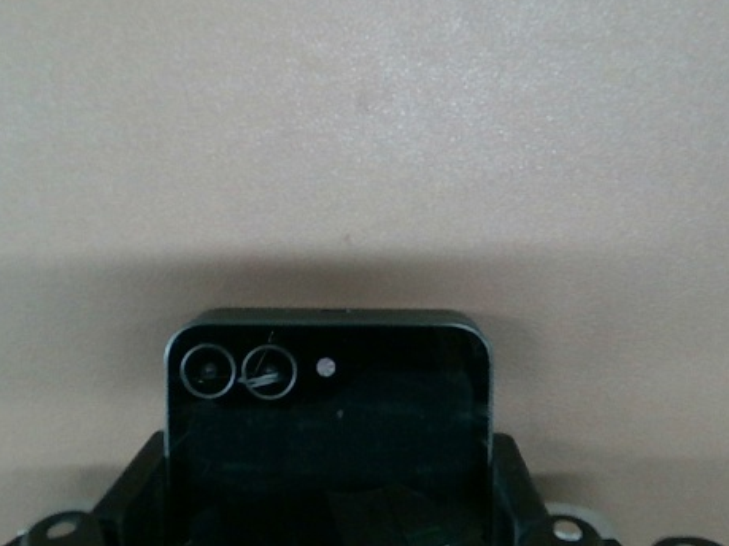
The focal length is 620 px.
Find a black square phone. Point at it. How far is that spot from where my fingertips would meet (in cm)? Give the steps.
Where the fingertips would meet: at (333, 457), depth ≈ 16.4 cm
Black square phone: at (329, 432), depth ≈ 13.1 cm
Ahead = object depth - fingertip depth = 13.1 - 16.4 = -3.3 cm
Right of the fingertips ≈ 0.1 cm
Down from the fingertips ≈ -1.8 cm
Straight-line distance = √(ahead² + right² + down²) = √((-3.3)² + 0.1² + (-1.8)²) = 3.8 cm
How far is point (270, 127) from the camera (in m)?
0.14
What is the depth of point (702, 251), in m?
0.14
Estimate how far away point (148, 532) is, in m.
0.13
